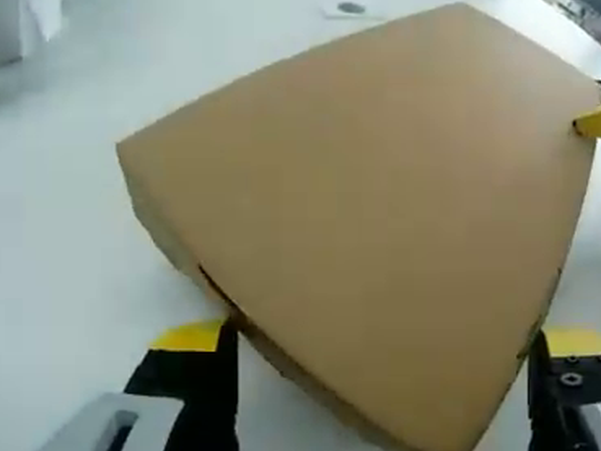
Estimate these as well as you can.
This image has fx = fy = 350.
proximity winner point (181, 56) vs point (543, 52): point (543, 52)
distance from camera to point (554, 137): 5 inches
range point (435, 17) to point (181, 56): 10 inches
point (103, 144) depth: 9 inches
point (435, 17) depth: 8 inches
